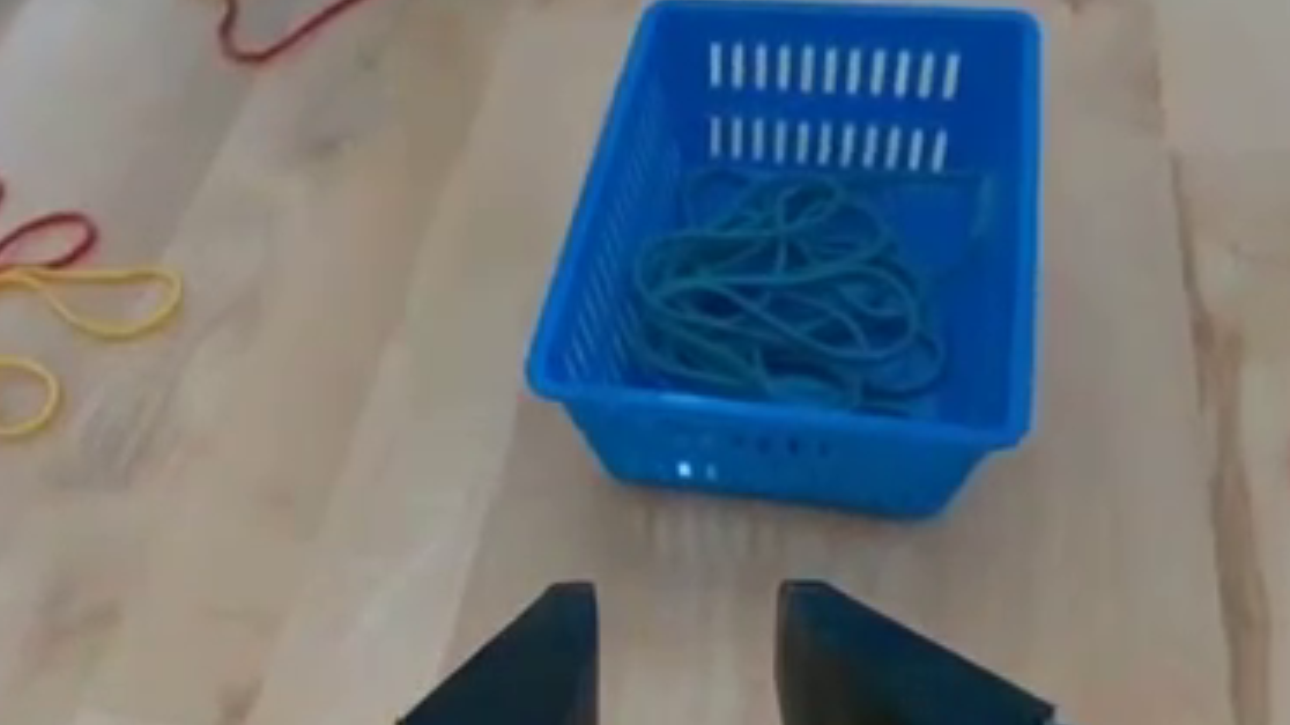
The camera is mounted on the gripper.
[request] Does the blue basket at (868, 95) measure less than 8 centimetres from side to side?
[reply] No
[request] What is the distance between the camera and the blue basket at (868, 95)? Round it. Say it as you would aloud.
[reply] Thirty-four centimetres
